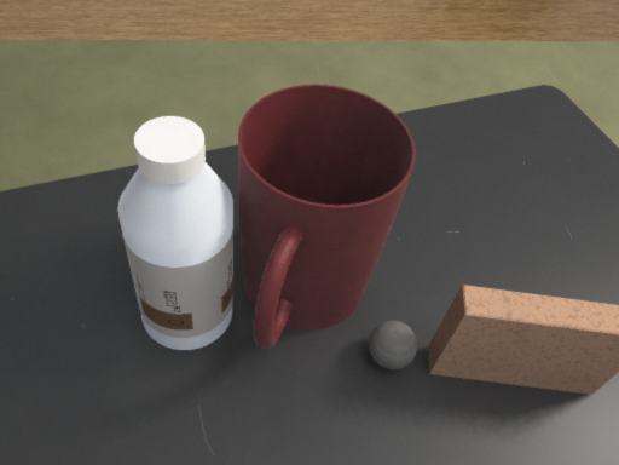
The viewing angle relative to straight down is 39 degrees.
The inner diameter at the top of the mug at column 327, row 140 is 8.8 centimeters.
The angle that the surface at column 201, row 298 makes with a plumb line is 0 degrees.
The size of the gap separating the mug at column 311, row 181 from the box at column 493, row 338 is 4.8 centimeters.
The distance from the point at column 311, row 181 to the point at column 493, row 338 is 14.8 centimeters.
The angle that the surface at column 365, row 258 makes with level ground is 88 degrees.
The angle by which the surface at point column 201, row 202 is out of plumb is 28 degrees.
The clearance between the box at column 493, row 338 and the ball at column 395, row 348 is 1.1 centimeters.
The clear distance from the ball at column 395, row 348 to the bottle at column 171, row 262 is 8.5 centimeters.
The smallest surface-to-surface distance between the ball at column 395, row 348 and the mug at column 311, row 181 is 2.0 centimeters.
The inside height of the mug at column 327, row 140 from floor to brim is 11.5 centimeters.
